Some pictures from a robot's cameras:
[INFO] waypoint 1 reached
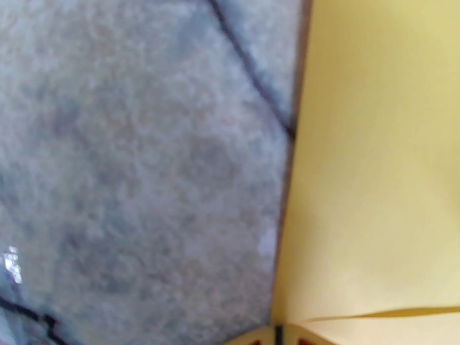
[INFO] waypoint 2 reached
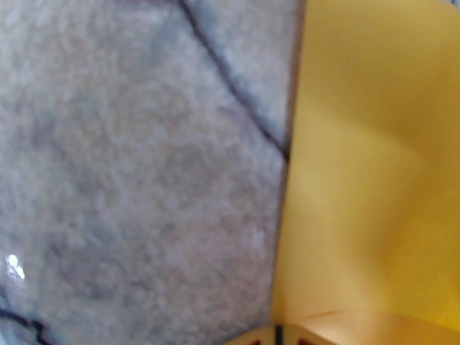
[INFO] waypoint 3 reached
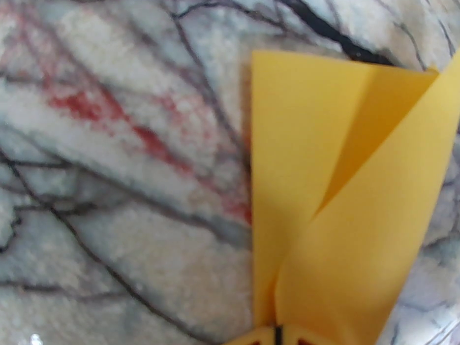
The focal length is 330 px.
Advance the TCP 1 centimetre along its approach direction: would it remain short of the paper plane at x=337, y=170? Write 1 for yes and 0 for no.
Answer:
1
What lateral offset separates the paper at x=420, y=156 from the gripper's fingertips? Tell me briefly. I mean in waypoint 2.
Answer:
4.8 centimetres right, more or less.
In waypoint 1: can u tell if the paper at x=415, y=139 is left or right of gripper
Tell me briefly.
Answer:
Should be right.
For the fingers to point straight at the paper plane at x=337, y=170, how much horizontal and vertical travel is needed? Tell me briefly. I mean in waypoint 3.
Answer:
You'd go 2.3 centimetres right and 4.2 centimetres up.
